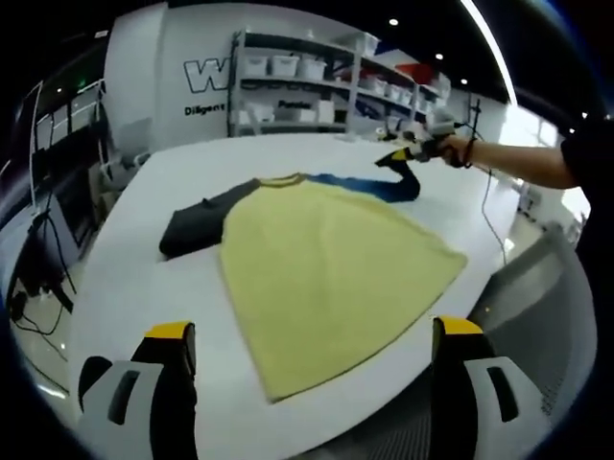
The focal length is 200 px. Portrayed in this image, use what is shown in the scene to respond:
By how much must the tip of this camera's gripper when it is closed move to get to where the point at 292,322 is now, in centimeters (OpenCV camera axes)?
(-1.7, 4.5, 6.9)

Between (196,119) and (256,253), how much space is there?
8.549ft

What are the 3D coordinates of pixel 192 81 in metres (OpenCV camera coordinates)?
(-1.444, -1.796, 1.671)

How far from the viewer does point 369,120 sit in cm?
137.6

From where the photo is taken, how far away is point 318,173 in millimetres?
555

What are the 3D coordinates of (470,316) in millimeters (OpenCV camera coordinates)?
(217, 119, 195)

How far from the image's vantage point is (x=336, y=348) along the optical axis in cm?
17.2

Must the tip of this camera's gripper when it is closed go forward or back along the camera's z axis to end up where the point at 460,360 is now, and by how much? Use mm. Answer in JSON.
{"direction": "back", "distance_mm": 69}

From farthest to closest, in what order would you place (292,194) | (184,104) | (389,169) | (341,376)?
(184,104) > (389,169) > (292,194) > (341,376)

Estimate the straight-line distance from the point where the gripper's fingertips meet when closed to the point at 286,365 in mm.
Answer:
80

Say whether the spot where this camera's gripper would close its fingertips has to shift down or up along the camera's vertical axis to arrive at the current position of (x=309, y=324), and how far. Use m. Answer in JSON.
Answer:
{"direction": "down", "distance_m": 0.046}

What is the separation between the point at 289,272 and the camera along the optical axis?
25.1 centimetres

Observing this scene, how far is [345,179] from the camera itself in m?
0.53

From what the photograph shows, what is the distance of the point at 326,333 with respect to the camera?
7.29 inches

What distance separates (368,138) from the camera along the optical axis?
1.23m

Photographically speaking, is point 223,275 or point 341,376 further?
point 223,275

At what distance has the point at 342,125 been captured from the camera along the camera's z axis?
2.49m

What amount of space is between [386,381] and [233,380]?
139 millimetres

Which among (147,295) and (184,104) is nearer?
(147,295)

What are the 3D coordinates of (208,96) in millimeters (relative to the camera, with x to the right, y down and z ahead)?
(-1278, -1663, 1907)

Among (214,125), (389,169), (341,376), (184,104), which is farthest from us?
(214,125)

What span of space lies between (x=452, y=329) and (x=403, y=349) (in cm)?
12.2

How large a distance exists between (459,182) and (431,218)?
55.9 cm

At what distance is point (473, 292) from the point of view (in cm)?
23.0

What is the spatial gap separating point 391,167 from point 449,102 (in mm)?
5672

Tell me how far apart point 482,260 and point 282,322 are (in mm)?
385

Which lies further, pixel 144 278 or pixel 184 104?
pixel 184 104
